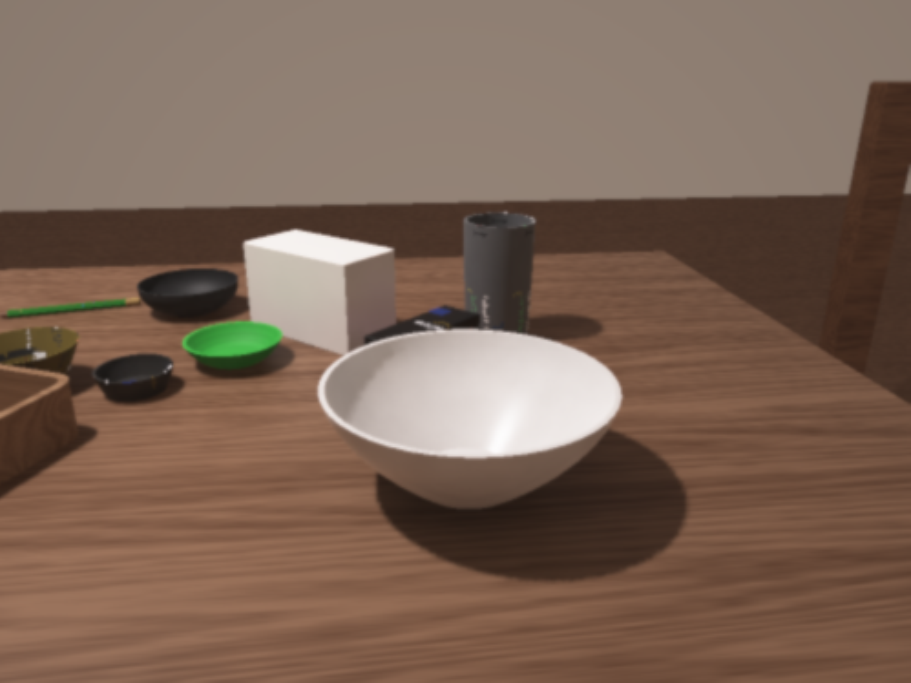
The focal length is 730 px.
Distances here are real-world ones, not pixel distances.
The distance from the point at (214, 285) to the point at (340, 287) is 221 millimetres.
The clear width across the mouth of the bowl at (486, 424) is 160 millimetres.
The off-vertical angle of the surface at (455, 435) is 50 deg.
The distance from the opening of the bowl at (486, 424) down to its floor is 60 millimetres.
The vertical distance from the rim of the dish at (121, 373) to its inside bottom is 15 millimetres.
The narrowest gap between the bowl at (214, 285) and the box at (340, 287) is 38 millimetres.
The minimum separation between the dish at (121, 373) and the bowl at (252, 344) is 14 millimetres.
